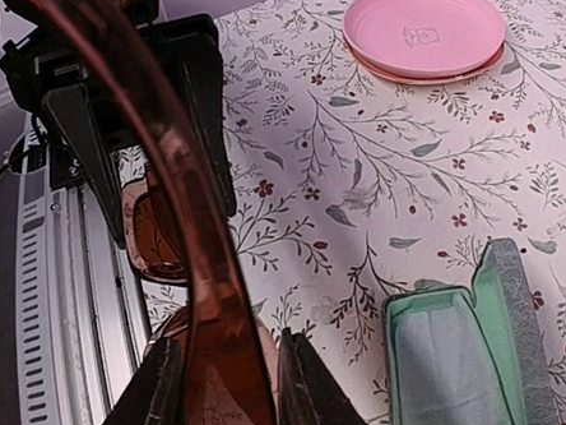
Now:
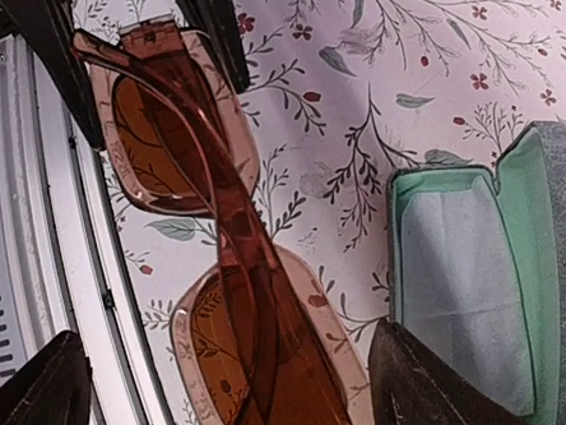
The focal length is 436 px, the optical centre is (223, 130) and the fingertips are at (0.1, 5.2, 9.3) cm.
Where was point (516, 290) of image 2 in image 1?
[495, 378]
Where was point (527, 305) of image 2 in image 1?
[506, 389]
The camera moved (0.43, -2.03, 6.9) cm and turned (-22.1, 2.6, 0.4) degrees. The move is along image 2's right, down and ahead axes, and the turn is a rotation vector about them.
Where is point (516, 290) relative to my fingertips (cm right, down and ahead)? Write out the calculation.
In image 1: (495, 378)
Lens distortion: too large to triangulate
Depth: about 18.0 cm
Right of the camera: about 15.2 cm
Down from the camera: about 8.3 cm
Offset = (right, down, depth) - fingertips = (15.2, 8.3, 18.0) - (0.1, 5.2, 9.3) = (15.1, 3.1, 8.7) cm
Would the fingertips close on that exact spot? no
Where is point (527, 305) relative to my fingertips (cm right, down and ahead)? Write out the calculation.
In image 1: (506, 389)
Lens distortion: too large to triangulate
Depth: about 17.6 cm
Right of the camera: about 15.8 cm
Down from the camera: about 9.1 cm
Offset = (right, down, depth) - fingertips = (15.8, 9.1, 17.6) - (0.1, 5.2, 9.3) = (15.7, 3.9, 8.3) cm
Would the fingertips close on that exact spot? no
